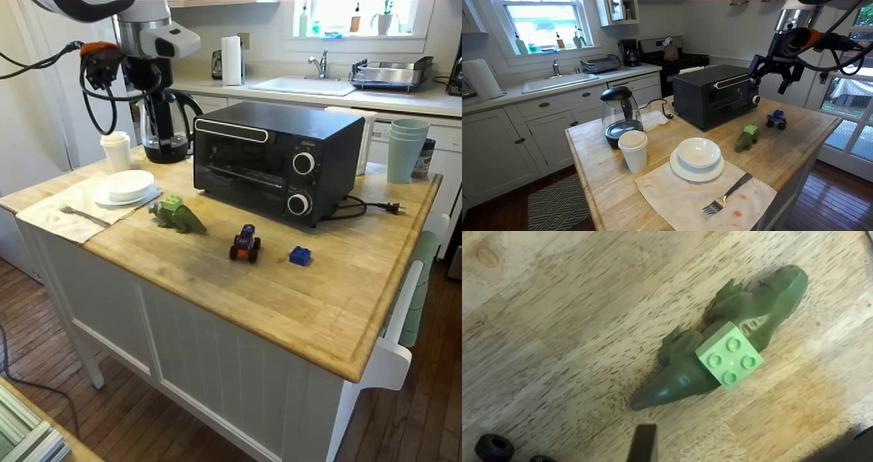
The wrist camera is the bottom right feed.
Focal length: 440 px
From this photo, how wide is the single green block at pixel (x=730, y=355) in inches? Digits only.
1.3
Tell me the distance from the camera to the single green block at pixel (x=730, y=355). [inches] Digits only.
11.3
